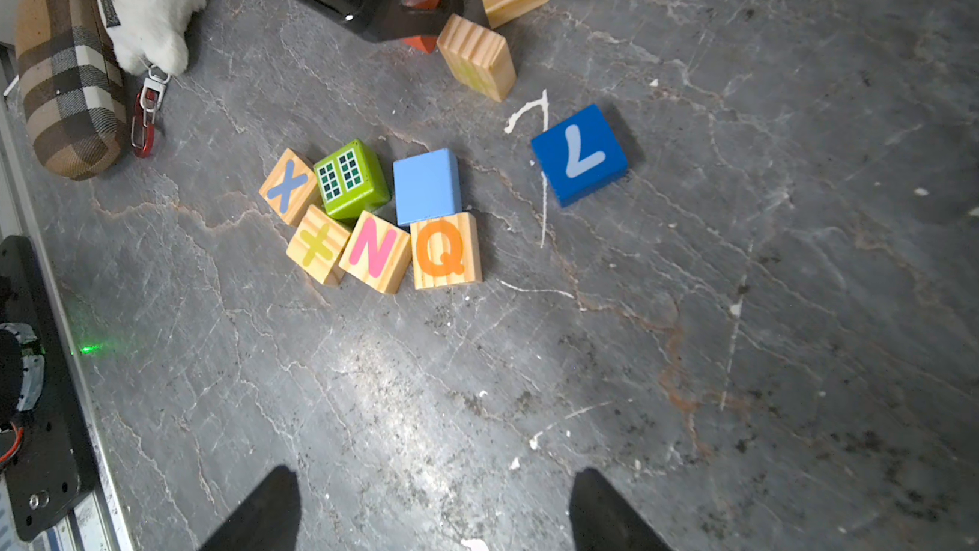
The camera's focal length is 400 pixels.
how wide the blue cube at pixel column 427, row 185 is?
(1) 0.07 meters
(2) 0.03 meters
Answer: 2
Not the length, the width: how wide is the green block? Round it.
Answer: 0.03 meters
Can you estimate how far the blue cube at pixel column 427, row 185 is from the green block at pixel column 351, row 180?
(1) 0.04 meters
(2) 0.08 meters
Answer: 1
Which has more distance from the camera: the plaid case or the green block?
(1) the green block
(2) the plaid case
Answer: 2
